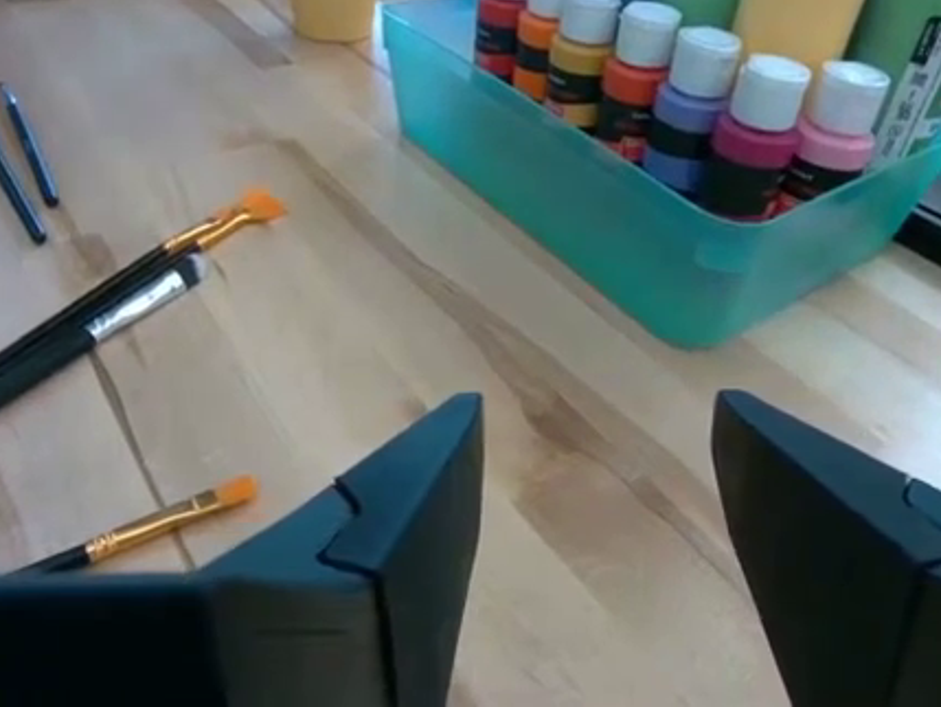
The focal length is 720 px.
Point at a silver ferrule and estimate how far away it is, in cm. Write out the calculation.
Pixel: (167, 288)
Endpoints: (93, 334), (182, 279)
Size in the image = sqrt((182 - 93)**2 + (334 - 279)**2) = 105 px
True size ~ 3.8 cm
Distance from the camera = focal length * true size / size in the image = 720 * 3.8 / 105 = 26.1 cm
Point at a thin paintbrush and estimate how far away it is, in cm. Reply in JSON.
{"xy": [235, 490], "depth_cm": 21.4}
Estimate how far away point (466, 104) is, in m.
0.345
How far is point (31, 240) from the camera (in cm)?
29.6
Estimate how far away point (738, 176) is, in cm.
29.1
